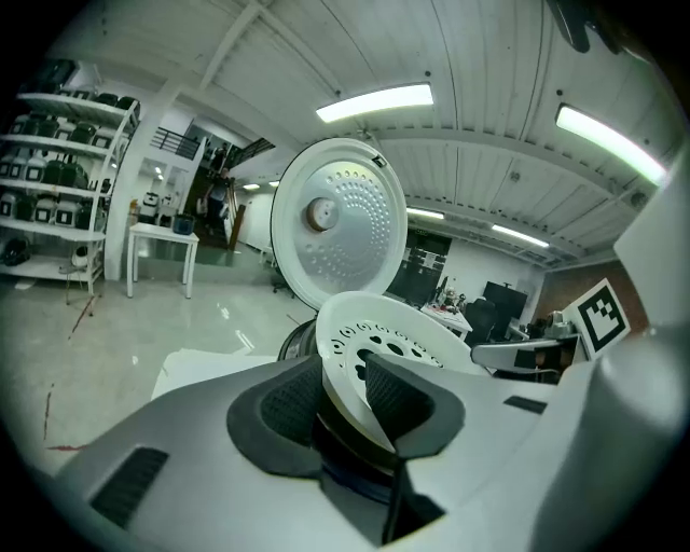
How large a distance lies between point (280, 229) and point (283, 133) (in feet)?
10.970

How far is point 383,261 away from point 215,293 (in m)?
2.563

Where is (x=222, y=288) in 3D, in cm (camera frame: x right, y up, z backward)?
(-193.7, -20.0, -220.4)

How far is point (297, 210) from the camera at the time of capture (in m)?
0.178

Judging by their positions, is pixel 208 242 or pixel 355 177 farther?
pixel 208 242

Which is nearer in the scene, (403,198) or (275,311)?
(403,198)

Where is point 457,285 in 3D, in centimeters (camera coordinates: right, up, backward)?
(308.7, -26.2, -399.4)

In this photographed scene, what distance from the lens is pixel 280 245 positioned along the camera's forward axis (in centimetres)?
16.6

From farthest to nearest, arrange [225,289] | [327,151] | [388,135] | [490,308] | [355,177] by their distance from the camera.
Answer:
[225,289]
[490,308]
[388,135]
[355,177]
[327,151]

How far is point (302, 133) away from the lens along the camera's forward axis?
7.270 feet

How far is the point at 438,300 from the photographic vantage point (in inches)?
94.27

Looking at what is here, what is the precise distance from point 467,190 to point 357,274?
3297 mm

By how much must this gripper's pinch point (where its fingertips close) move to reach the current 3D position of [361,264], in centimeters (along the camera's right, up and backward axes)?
(1.9, 7.2, -16.7)

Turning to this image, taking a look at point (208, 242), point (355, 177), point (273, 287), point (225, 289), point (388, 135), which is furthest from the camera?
point (208, 242)

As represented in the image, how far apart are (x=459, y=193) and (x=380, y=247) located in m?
3.355

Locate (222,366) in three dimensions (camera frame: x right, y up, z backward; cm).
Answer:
(-27.7, -20.4, -28.7)

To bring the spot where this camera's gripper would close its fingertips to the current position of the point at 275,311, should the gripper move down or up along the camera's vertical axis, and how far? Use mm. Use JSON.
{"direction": "down", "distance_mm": 447}

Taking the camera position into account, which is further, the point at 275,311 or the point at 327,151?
the point at 275,311

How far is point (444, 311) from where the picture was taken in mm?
2013

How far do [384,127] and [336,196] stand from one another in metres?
2.437

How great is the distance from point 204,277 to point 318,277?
9.541 feet

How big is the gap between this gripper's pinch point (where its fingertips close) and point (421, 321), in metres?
0.141

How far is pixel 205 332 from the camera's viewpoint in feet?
4.033

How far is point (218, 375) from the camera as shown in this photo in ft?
0.847

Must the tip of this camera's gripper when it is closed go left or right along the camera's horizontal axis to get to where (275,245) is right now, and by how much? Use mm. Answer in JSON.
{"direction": "left", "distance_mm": 82}

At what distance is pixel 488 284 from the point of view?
353.1cm

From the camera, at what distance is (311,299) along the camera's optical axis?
0.676 ft
